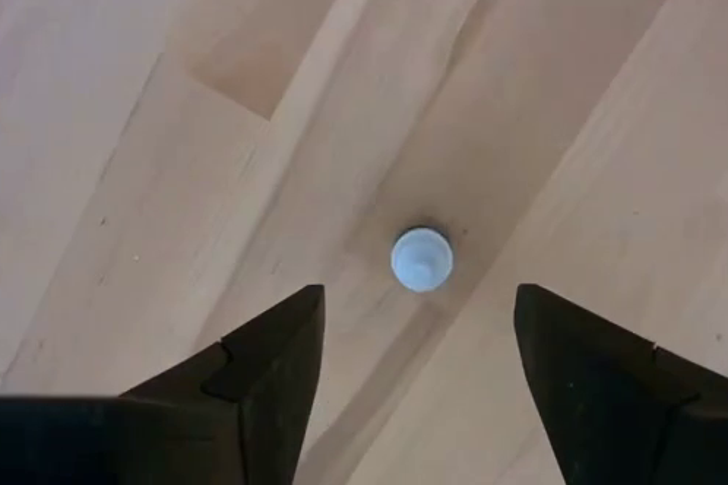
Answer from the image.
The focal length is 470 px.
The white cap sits 0.04 m from the gripper's fingertips.
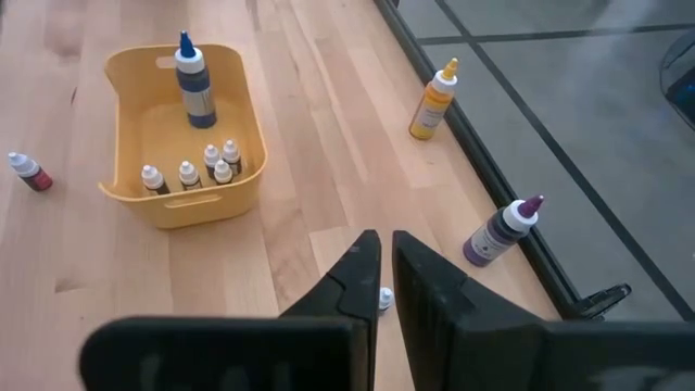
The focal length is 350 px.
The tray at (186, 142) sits 0.38 m from the gripper's fingertips.
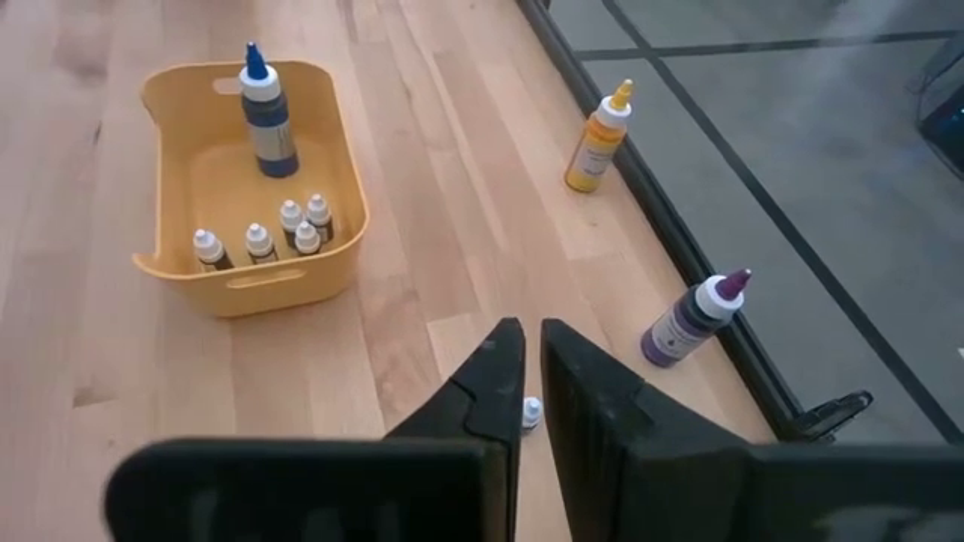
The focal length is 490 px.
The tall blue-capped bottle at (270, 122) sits 0.36 m from the gripper's fingertips.
